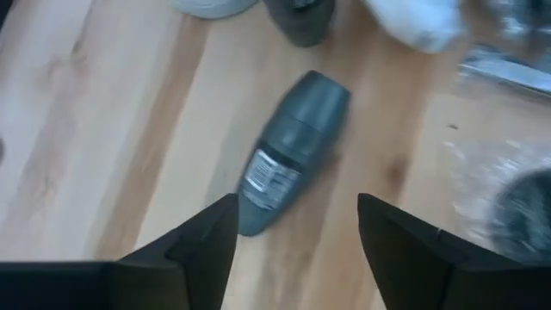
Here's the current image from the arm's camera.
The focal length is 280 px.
**Question:** Which is the shorter object by length in real life, the dark grey oblong toiletry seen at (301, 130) or the barcode label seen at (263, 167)?
**Answer:** barcode label

**Question:** camera frame: the location of the barcode label seen at (263, 167) relative to the dark grey oblong toiletry seen at (301, 130), as left/right, up/down, forward/back distances? Use millimetres.
**Answer:** 23 left, then 22 down, then 3 forward

